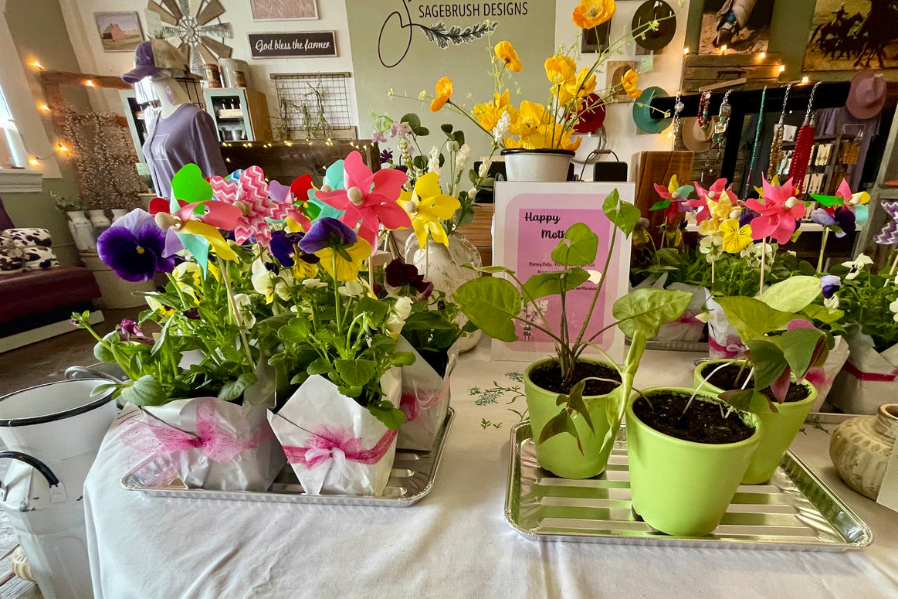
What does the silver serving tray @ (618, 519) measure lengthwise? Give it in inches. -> 13.2 in
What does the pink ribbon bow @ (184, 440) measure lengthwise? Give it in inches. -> 5.3 in
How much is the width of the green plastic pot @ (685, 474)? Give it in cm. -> 12.2 cm
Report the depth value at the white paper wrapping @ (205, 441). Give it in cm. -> 51.5 cm
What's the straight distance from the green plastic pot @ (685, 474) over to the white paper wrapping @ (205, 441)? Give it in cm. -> 42.7 cm
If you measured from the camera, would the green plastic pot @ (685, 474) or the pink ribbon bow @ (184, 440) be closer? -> The green plastic pot
